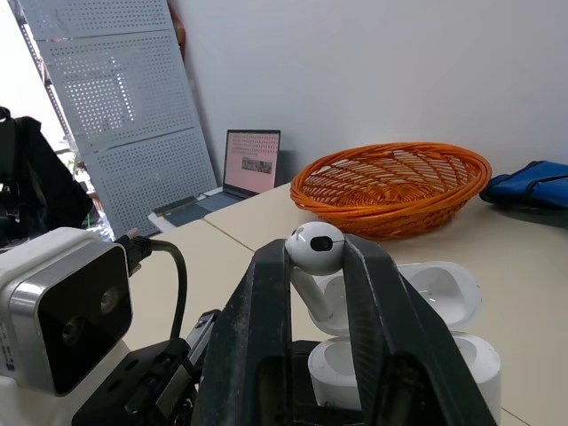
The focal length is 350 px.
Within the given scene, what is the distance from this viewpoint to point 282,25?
0.89 meters

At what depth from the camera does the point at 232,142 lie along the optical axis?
47.75 inches

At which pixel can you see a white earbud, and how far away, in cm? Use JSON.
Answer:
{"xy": [316, 249], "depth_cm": 9.6}

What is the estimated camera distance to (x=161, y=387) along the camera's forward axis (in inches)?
5.13

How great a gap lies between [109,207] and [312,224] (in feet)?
4.78

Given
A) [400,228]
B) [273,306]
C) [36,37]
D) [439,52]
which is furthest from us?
[36,37]

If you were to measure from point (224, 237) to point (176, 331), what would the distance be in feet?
1.21

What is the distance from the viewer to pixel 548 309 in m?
0.32

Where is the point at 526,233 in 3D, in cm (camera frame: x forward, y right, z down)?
(43.8, 30.6, 2.8)

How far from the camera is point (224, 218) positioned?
657 millimetres

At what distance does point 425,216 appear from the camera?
434 mm

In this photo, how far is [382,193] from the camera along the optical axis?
1.959ft

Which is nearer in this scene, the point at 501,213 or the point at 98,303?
the point at 98,303

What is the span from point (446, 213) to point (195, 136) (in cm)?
125.5

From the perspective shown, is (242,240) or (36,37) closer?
(242,240)

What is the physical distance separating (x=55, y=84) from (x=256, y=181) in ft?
2.70

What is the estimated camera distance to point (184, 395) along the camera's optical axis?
0.456ft

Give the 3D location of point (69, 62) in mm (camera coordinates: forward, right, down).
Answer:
(1216, -779, -535)
